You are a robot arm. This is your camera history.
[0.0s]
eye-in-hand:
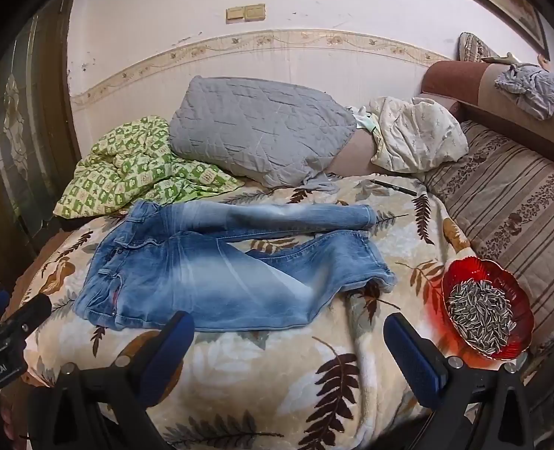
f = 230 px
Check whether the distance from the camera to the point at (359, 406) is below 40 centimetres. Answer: Yes.
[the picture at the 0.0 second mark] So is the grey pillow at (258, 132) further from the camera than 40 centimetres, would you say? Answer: Yes.
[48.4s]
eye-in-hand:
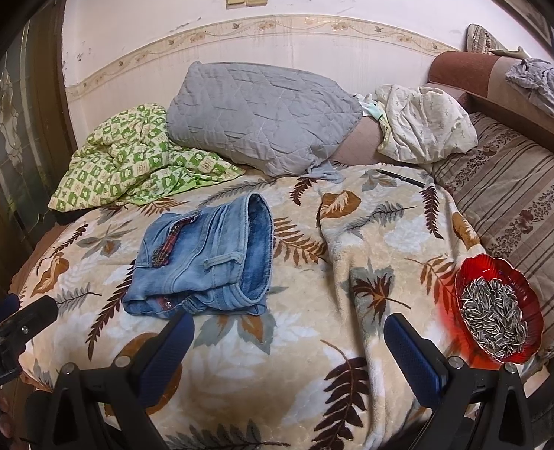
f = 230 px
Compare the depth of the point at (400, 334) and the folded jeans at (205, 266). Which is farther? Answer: The folded jeans at (205, 266).
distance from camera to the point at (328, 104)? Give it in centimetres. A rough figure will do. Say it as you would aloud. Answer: Fifty-nine centimetres.
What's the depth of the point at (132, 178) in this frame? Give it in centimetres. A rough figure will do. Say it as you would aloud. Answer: Fifty-four centimetres.
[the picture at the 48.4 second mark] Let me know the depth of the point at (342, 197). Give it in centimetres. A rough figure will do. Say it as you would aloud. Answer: Fifty centimetres.
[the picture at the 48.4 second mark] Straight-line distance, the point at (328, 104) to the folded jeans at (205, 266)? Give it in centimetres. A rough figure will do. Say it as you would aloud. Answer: Fifty-six centimetres.
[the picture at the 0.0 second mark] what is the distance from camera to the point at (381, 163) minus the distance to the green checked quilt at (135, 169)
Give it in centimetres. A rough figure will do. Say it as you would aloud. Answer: Twelve centimetres.
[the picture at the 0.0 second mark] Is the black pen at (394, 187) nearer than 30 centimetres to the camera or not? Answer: No.
